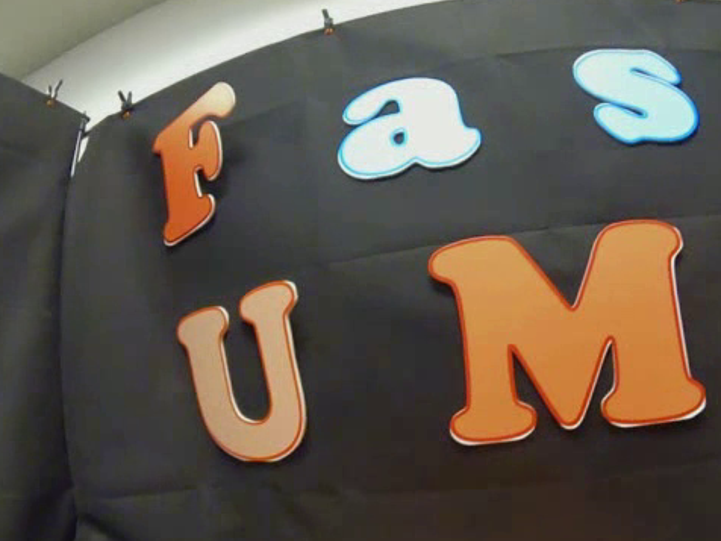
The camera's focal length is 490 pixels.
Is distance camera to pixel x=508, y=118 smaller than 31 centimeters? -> Nope.
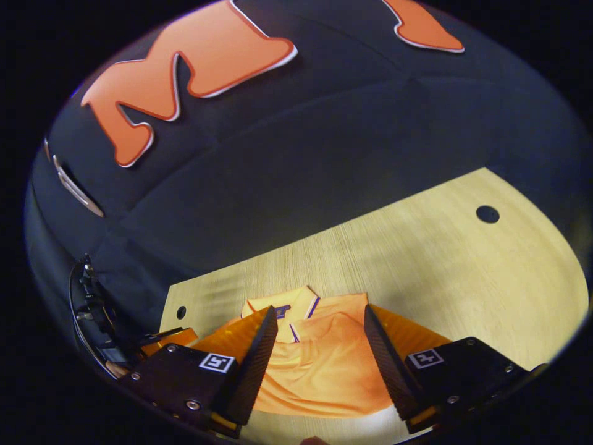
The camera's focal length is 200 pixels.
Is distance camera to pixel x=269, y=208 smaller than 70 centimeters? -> Yep.
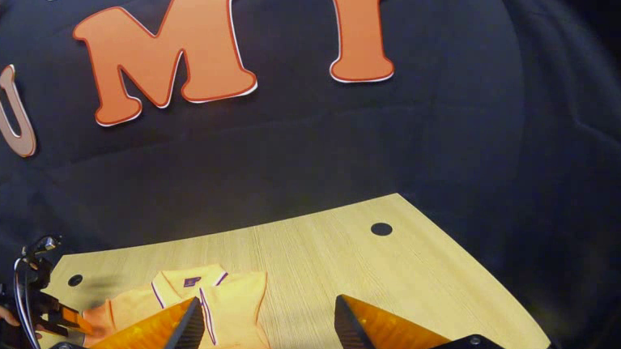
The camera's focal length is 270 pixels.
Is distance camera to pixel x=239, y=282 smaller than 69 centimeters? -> Yep.
